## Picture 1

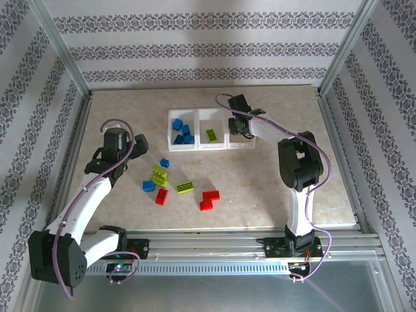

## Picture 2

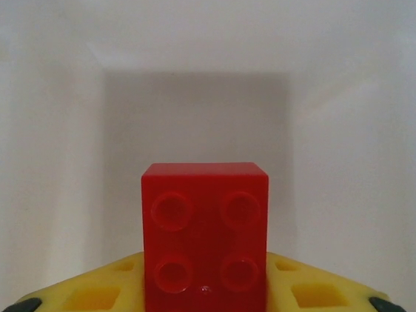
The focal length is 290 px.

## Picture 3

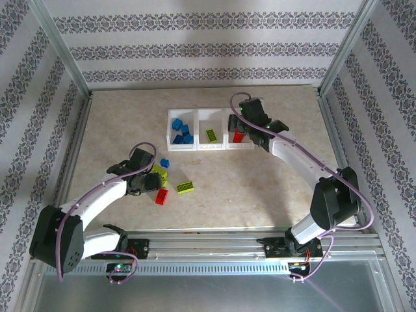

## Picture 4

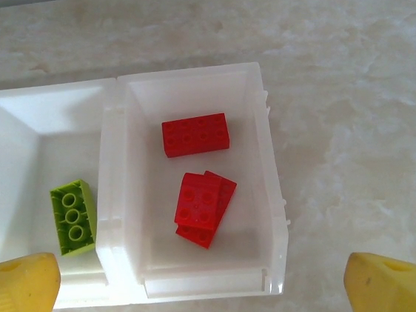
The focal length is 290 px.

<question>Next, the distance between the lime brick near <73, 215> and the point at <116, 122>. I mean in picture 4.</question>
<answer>4.1 inches.</answer>
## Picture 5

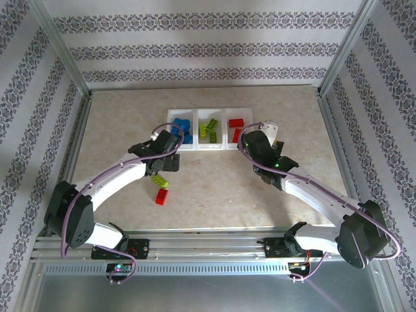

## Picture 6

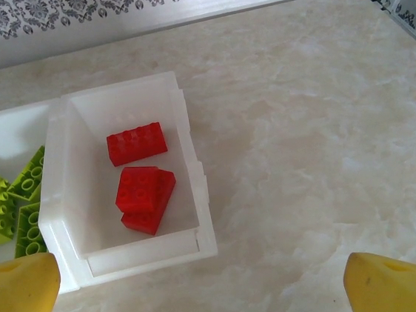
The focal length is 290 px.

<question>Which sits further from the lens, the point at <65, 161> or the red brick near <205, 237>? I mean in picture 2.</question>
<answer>The point at <65, 161>.</answer>
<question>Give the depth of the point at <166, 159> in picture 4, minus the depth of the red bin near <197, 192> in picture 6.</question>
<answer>2.7 inches.</answer>
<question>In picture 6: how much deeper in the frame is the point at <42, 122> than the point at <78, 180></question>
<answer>1.6 inches.</answer>
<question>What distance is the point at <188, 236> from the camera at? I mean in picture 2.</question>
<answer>3.0 inches.</answer>
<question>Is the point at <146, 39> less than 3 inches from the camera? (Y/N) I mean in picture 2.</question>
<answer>N.</answer>
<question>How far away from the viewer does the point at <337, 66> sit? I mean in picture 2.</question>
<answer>6.5 inches.</answer>
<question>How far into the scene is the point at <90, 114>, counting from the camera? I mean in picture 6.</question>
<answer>12.2 inches.</answer>
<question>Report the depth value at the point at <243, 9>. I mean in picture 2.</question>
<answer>6.5 inches.</answer>
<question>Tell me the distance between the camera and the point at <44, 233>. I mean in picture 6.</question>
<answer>8.6 inches.</answer>
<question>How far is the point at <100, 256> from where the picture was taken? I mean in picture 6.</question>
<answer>9.2 inches.</answer>
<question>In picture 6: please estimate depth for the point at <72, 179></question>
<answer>9.8 inches.</answer>
